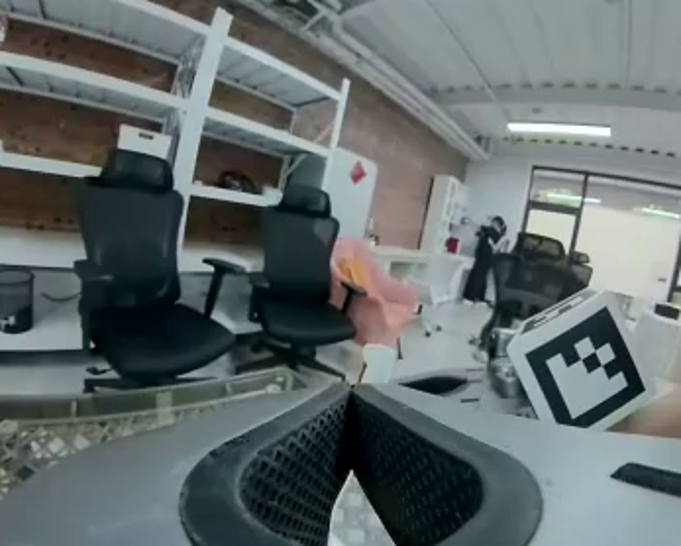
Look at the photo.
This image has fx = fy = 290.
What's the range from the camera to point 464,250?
4.77 m.
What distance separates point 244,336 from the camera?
1.94 m.
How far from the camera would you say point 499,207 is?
4.46 m.
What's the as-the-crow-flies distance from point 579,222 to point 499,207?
1.29 m.
